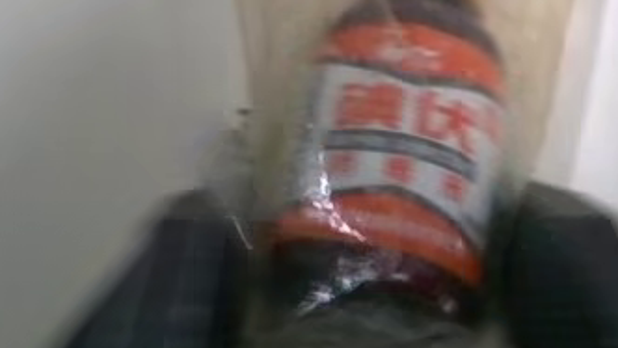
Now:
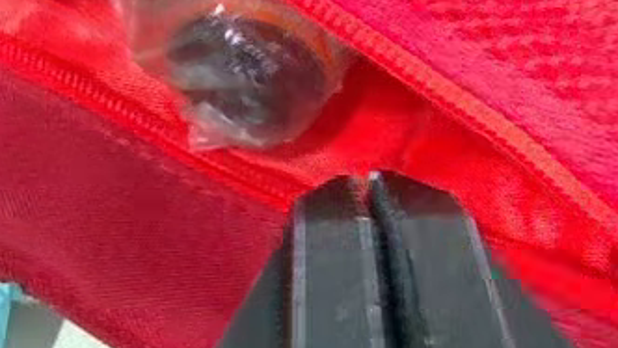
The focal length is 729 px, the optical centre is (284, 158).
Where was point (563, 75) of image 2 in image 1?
out of view
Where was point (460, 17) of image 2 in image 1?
out of view
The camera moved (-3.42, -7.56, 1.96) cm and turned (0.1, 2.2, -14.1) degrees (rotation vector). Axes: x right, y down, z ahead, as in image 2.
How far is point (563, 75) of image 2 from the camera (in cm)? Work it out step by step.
Match in image 1: out of view, so can't triangulate
Estimated depth: about 11.0 cm
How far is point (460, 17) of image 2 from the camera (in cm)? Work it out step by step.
Match in image 1: out of view, so can't triangulate
Estimated depth: about 11.2 cm
